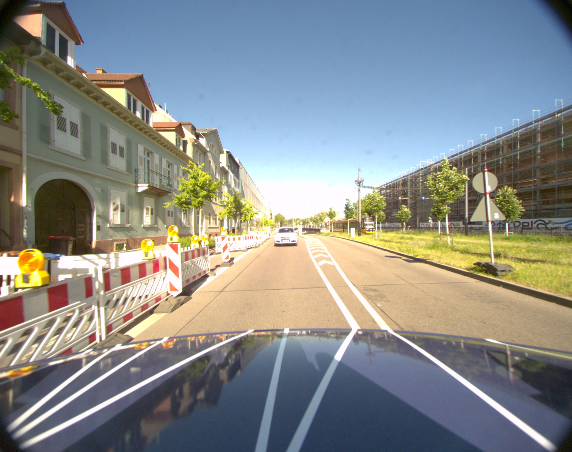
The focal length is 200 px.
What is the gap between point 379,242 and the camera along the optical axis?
18.0 meters

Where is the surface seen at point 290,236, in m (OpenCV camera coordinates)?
(0.33, 0.71, 16.94)

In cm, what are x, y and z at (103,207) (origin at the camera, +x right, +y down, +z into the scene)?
(-1002, -111, 1095)

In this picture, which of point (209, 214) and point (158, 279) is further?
point (209, 214)

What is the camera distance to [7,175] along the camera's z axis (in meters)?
7.21

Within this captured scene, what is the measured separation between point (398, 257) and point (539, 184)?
48.7m

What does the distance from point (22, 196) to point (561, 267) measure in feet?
64.6

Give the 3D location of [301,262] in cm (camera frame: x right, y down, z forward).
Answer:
(65, 159, 927)

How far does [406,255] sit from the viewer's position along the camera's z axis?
977 centimetres

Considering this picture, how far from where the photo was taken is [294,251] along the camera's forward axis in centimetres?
1385

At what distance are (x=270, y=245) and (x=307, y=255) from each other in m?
7.90

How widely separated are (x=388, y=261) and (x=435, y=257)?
2.02 metres

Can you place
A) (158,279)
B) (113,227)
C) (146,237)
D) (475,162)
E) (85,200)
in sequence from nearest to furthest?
(158,279)
(85,200)
(113,227)
(146,237)
(475,162)

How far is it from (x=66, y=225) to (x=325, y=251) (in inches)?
528

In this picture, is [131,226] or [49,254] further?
[131,226]

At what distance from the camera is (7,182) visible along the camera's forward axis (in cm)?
721

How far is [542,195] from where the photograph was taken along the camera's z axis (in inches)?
1660

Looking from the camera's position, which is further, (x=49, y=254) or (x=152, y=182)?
(x=152, y=182)

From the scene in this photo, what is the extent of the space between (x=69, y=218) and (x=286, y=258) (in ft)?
34.4

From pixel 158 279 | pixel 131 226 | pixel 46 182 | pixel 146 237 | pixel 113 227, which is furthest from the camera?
pixel 146 237

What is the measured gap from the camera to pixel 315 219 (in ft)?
206

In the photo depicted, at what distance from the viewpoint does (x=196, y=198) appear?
14.4 meters

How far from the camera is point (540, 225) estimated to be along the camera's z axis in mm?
30501
